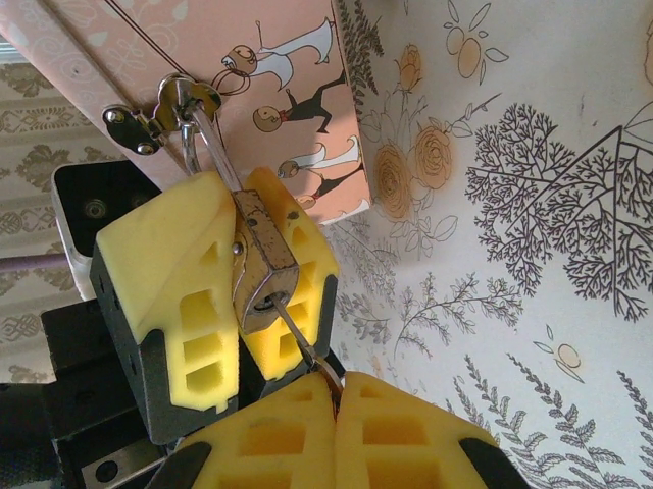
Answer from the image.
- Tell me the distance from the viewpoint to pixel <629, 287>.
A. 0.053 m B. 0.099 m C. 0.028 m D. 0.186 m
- B. 0.099 m
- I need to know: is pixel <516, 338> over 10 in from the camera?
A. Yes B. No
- B. No
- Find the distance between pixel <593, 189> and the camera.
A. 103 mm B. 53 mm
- A. 103 mm
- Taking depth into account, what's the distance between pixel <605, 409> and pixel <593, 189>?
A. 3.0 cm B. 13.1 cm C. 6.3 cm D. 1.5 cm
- C. 6.3 cm
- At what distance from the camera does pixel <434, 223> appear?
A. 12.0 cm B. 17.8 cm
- B. 17.8 cm
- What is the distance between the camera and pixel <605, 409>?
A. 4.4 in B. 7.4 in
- A. 4.4 in
